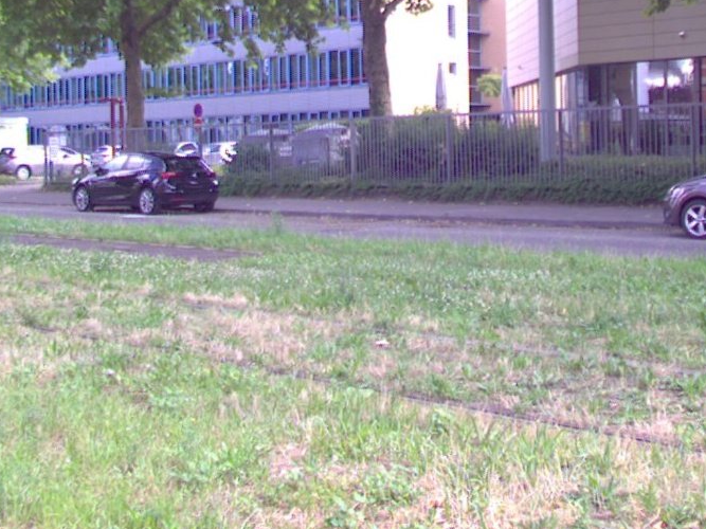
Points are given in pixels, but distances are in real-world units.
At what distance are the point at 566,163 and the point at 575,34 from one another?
886 centimetres

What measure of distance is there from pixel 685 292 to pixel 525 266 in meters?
2.26

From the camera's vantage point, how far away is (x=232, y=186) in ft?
96.1

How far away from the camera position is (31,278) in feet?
38.8

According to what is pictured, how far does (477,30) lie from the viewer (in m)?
63.2

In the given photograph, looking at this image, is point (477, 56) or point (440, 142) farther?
point (477, 56)

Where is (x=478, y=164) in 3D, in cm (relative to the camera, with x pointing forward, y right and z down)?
(2470, 298, -230)

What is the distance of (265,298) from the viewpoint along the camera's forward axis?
9.41m

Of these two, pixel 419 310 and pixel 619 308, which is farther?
pixel 419 310

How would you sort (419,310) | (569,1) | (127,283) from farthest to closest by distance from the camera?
(569,1) > (127,283) > (419,310)

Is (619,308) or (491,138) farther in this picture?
(491,138)

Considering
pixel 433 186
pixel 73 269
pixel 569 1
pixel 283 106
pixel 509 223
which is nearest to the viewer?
pixel 73 269

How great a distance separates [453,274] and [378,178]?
15.4 meters

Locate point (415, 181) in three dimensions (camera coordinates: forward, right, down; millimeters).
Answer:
(25495, 1538, -1971)

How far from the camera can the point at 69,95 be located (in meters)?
74.4

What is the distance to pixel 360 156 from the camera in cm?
2745

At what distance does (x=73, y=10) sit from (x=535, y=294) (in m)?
30.1

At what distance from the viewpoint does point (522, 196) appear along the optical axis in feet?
74.3

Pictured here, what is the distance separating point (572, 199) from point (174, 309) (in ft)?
45.7

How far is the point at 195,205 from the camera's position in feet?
81.5

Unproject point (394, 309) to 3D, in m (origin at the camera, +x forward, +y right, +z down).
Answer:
(8.49, 0.34, 0.34)

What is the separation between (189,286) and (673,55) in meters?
20.9

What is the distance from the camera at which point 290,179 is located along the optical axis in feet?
94.2
